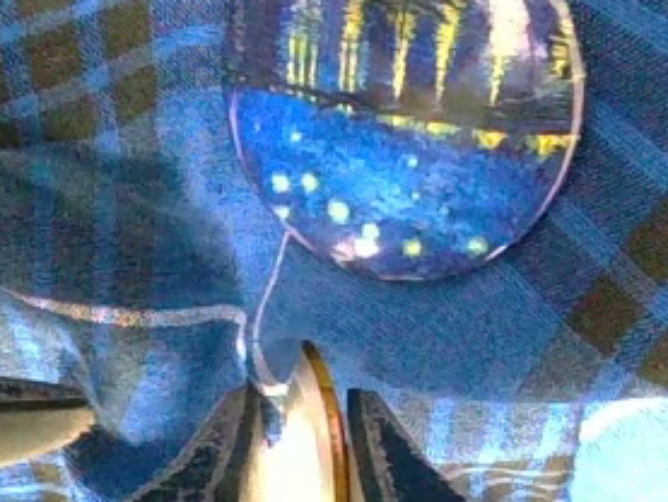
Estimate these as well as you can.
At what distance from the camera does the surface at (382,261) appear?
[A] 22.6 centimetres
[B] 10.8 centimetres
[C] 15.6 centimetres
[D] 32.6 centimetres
B
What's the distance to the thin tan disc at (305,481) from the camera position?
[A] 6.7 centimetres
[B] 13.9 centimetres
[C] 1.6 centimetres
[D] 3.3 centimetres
B
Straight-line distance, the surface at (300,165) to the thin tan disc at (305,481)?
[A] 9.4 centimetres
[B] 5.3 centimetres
B
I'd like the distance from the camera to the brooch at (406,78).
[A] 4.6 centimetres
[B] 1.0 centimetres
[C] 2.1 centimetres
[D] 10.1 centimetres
D
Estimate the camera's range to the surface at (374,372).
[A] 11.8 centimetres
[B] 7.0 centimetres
A
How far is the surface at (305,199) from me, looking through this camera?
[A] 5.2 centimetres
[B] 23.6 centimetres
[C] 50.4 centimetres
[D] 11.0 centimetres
D
